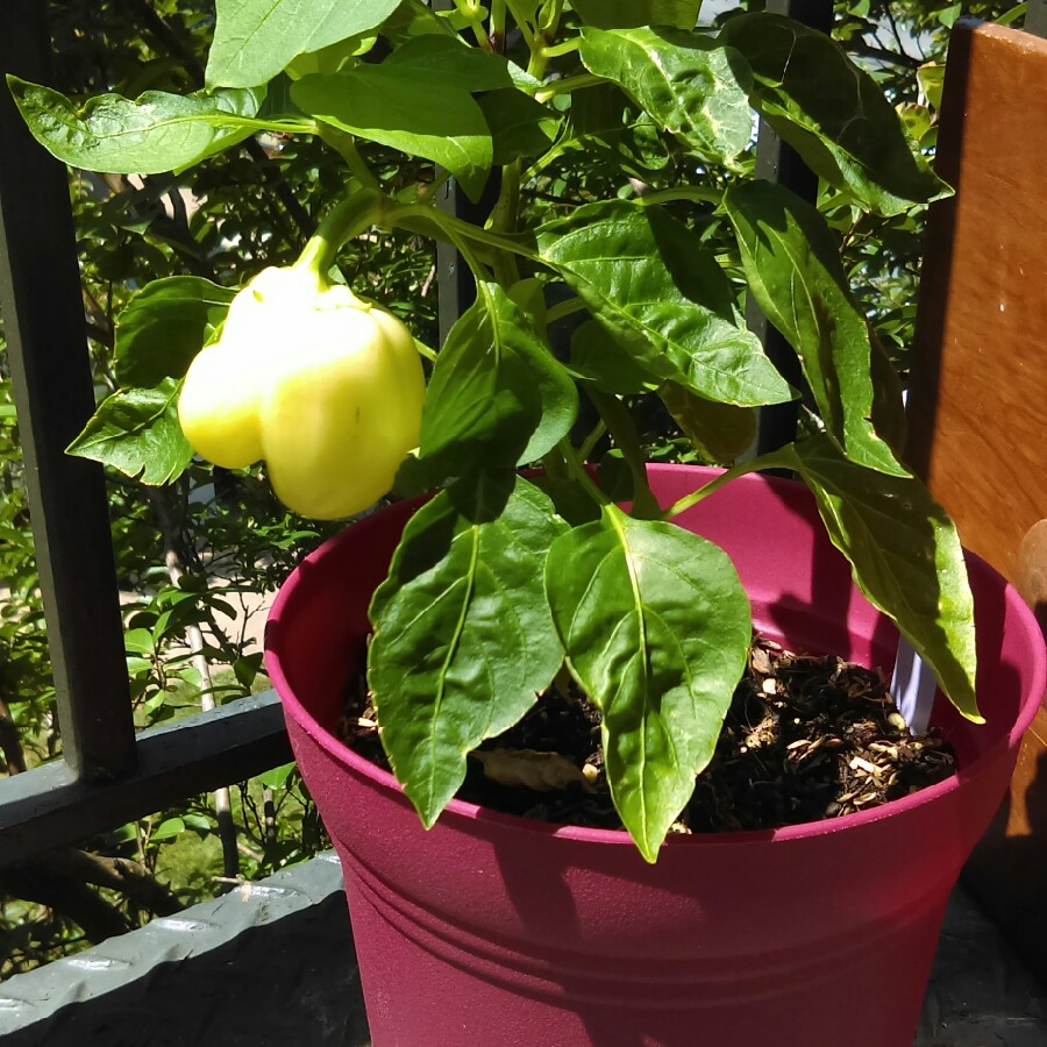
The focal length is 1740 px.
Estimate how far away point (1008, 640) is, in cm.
61.7
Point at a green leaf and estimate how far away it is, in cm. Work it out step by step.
Pixel: (650, 655)
Opposite edges: (633, 519), (654, 857)
Apparent size = sqrt((654 - 633)**2 + (857 - 519)**2) = 339 px
Physical size ~ 10.2 cm
Depth = focal length * physical size / apparent size = 1740 * 10.2 / 339 = 52.4 cm
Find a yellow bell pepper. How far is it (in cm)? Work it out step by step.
Pixel: (306, 393)
Opposite edges: (227, 319), (394, 472)
Apparent size = sqrt((394 - 227)**2 + (472 - 319)**2) = 226 px
Physical size ~ 6.7 cm
Depth = focal length * physical size / apparent size = 1740 * 6.7 / 226 = 51.6 cm
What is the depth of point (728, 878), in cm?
51.7
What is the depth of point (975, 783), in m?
0.538
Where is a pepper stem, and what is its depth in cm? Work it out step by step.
Pixel: (340, 232)
Opposite edges: (305, 271), (376, 190)
Apparent size = sqrt((376 - 305)**2 + (271 - 190)**2) = 108 px
Physical size ~ 3.4 cm
Depth = focal length * physical size / apparent size = 1740 * 3.4 / 108 = 54.8 cm
